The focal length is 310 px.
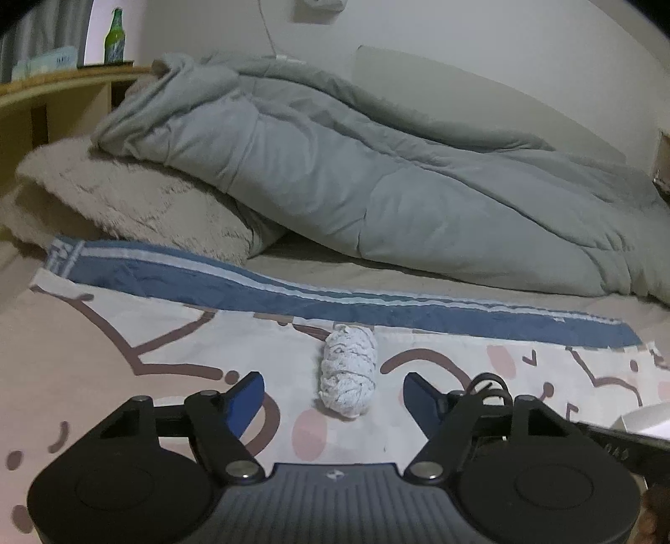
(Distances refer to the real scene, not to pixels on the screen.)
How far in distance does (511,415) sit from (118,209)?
0.413 m

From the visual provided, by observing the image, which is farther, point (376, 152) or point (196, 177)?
point (376, 152)

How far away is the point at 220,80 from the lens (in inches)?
13.21

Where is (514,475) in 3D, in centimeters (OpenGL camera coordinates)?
(3.9, -3.7, -5.2)

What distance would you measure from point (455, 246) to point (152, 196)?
1.391 ft

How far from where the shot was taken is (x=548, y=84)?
671 millimetres

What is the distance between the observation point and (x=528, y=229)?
0.457 metres

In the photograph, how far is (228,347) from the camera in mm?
277

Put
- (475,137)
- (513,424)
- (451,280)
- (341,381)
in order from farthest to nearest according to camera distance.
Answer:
1. (475,137)
2. (451,280)
3. (341,381)
4. (513,424)

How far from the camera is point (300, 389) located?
0.852ft

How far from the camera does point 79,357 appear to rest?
22.4 centimetres

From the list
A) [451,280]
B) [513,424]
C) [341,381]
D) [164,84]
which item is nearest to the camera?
[513,424]

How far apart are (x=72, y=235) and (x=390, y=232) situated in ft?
1.505

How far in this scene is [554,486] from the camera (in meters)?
0.045

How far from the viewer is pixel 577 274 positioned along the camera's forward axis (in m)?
0.465

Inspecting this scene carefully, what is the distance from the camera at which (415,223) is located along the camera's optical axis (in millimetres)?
432

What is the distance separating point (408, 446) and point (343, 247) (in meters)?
0.295

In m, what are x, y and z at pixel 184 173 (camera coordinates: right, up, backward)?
(-0.196, 0.173, -0.350)

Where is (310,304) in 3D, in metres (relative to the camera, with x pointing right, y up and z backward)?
(-0.027, 0.002, -0.349)

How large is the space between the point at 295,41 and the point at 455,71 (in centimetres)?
48.9

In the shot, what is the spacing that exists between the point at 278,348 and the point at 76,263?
0.291 metres

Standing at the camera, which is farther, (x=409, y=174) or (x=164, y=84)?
(x=409, y=174)

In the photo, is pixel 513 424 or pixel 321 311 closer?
pixel 513 424
